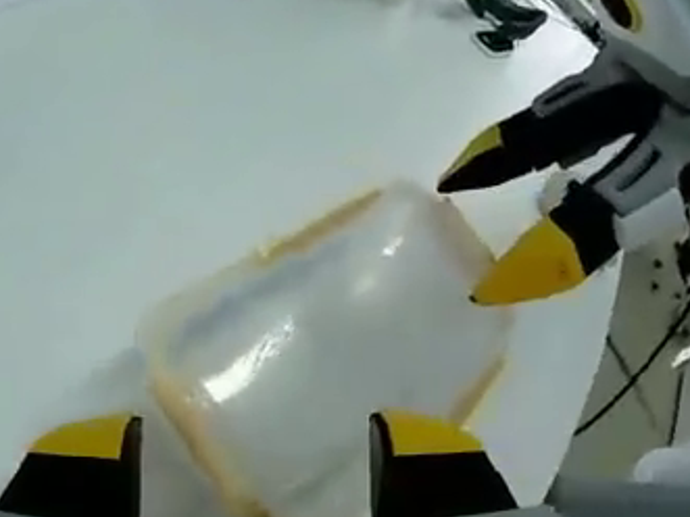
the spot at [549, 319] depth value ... 364 mm
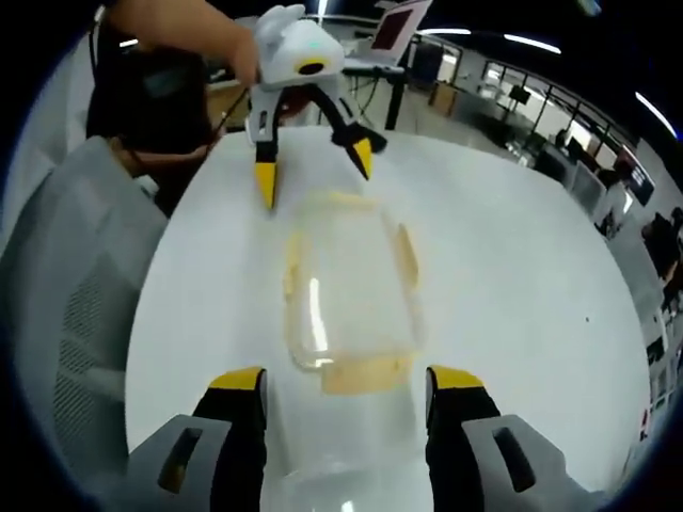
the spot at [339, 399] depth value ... 137 mm
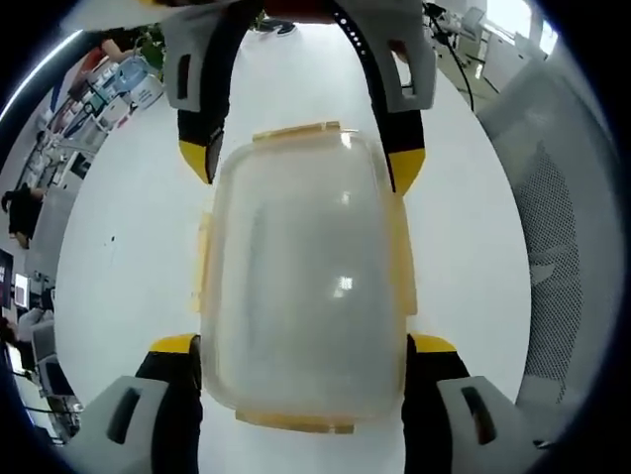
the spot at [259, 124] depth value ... 248 mm
